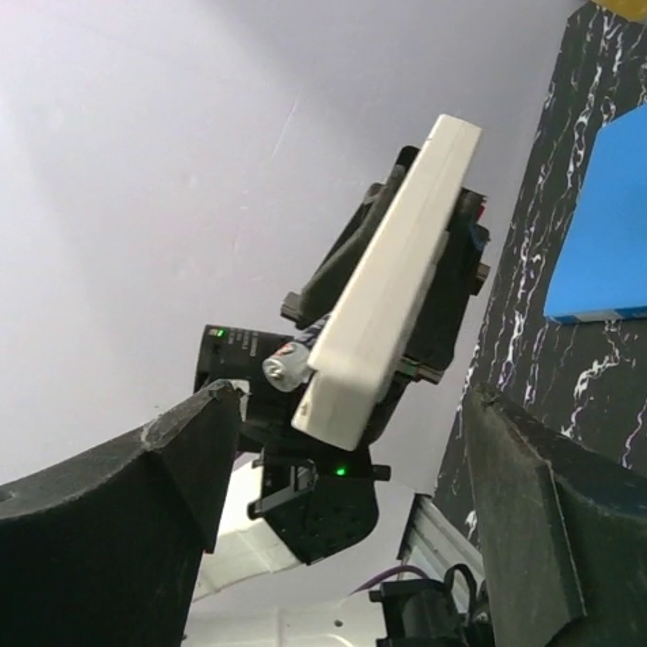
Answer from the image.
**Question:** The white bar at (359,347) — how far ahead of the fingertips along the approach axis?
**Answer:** 9 mm

